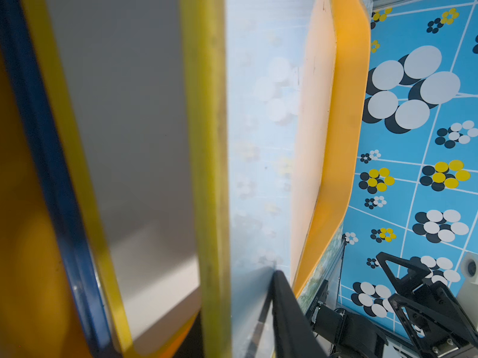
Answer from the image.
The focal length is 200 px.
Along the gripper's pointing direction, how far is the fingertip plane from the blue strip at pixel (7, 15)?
1.4 cm
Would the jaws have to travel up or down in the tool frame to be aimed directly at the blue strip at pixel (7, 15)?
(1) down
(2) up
(2)
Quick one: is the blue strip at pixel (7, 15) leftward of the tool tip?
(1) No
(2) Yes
(2)
